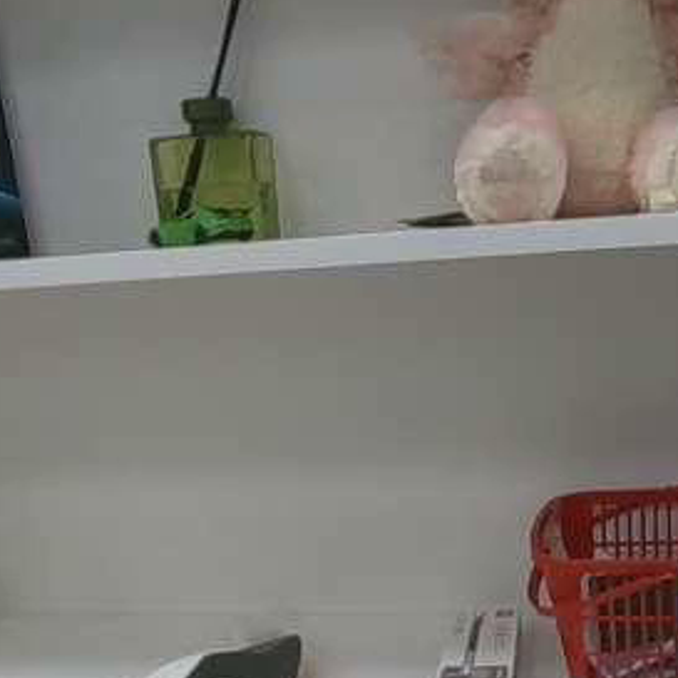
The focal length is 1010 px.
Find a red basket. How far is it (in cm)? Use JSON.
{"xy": [656, 522], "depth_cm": 86.3}
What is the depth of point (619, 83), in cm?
67.4
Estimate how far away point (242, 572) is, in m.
0.948
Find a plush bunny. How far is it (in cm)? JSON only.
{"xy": [622, 33], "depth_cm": 68.2}
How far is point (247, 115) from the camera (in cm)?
84.7
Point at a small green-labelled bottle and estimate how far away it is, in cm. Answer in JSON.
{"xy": [214, 180], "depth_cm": 83.0}
